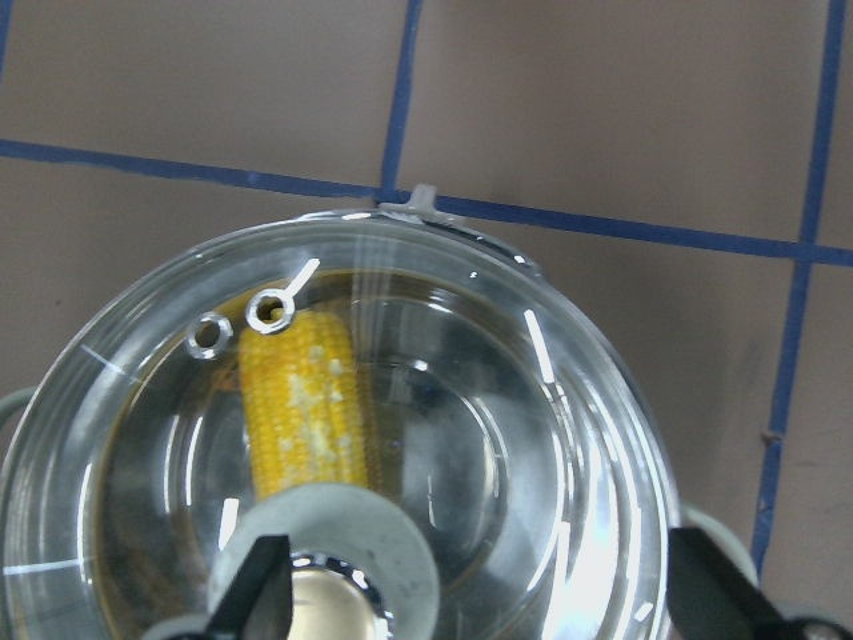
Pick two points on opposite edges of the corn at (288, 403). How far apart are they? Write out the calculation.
True size ≈ 4.9 cm
Opposite edges: (245, 409), (357, 395)
Apparent size = √((357 − 245)² + (409 − 395)²) = 113 px
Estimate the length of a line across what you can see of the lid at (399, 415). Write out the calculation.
True size ≈ 22.1 cm
Opposite edges: (25, 415), (647, 415)
Apparent size = 647 − 25 = 622 px
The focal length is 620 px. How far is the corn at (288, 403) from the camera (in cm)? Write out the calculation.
Depth = focal length × true size ÷ apparent size = 620 × 4.9 ÷ 113 = 26.9 cm
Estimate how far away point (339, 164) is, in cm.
35.8
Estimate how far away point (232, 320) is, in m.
0.249
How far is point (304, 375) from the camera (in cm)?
26.4
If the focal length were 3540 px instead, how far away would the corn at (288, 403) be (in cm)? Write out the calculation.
Depth = focal length × true size ÷ apparent size = 3540 × 4.9 ÷ 113 = 153.5 cm
